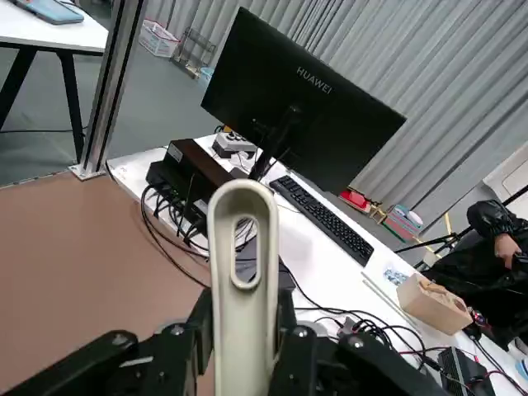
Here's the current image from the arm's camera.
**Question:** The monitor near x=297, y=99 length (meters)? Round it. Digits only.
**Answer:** 0.52

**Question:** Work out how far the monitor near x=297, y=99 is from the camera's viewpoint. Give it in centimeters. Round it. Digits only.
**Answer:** 89

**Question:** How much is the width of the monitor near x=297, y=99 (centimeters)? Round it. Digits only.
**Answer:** 28

